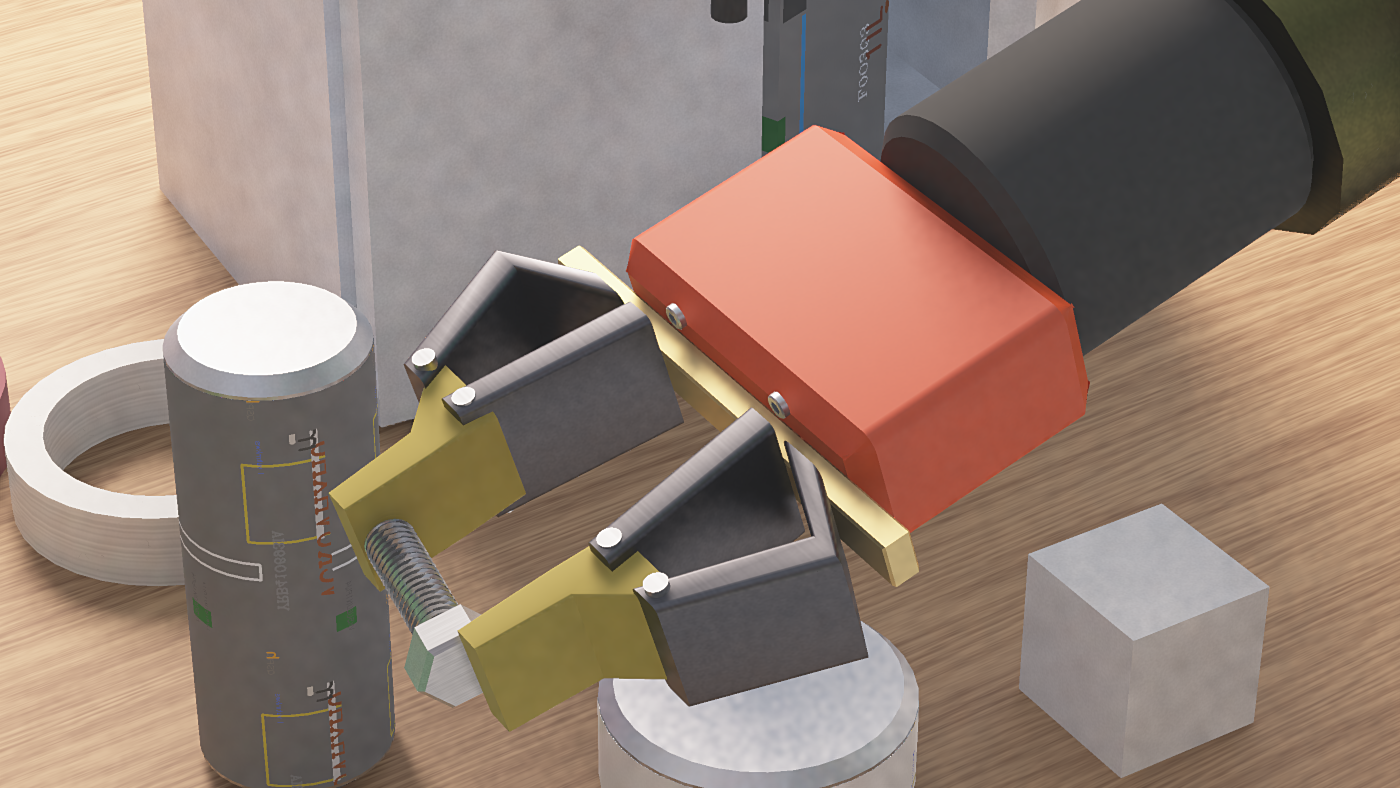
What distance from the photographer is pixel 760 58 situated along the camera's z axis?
1058 millimetres

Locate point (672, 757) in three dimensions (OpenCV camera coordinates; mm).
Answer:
(-7, 93, 870)

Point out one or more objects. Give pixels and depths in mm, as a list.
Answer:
- block (1142, 639): 895 mm

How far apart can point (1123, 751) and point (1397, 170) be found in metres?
0.297

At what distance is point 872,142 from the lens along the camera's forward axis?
3.873 feet

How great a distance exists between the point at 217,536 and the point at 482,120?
0.668ft

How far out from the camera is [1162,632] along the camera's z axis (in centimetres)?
89.8

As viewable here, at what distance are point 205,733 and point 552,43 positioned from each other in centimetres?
24.1

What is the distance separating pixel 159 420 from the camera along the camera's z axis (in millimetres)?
1061

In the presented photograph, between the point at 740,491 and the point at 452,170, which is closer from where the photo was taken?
the point at 740,491

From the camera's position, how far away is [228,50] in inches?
42.50

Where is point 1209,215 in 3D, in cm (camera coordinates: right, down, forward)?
(9.5, -3.3, 63.2)

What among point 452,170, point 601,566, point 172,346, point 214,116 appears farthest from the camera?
point 214,116

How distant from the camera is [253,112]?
3.521 ft

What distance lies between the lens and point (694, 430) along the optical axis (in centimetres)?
106.1

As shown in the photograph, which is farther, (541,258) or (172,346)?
(541,258)

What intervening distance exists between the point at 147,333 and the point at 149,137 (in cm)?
13.5

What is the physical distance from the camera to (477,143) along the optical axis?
102.2 cm
